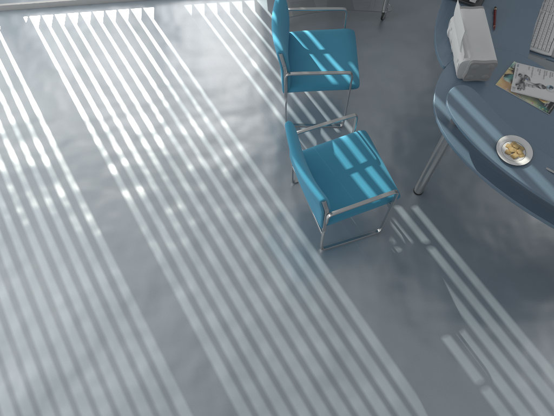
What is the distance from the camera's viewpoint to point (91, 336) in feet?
8.93

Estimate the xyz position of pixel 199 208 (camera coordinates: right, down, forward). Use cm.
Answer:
(-49, 0, 305)

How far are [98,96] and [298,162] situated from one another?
1.84 metres

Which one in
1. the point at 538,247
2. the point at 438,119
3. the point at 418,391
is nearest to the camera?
the point at 438,119

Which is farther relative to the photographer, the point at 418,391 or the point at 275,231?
the point at 275,231

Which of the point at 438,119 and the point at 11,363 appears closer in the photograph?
the point at 438,119

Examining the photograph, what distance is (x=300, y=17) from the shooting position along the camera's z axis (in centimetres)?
374

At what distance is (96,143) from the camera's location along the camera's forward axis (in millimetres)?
3276

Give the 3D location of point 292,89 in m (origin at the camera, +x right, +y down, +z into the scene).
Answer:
(0.10, -0.74, 2.98)

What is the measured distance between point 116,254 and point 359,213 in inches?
58.5

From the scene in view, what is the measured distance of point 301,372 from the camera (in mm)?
2621

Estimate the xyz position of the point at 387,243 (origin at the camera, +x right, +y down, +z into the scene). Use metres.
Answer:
(0.68, 0.22, 2.93)

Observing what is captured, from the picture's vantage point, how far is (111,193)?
10.2 feet

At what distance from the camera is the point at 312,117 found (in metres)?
3.34

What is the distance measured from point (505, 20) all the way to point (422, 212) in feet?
3.87

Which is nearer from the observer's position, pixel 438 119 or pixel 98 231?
pixel 438 119

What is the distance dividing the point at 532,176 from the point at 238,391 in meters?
1.80

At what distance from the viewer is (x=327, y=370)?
8.61 feet

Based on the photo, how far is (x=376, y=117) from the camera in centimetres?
333

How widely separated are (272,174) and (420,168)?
972 millimetres

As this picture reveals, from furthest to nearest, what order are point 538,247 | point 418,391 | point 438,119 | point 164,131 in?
point 164,131
point 538,247
point 418,391
point 438,119

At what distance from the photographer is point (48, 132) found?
10.9 ft

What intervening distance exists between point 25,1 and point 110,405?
3229mm
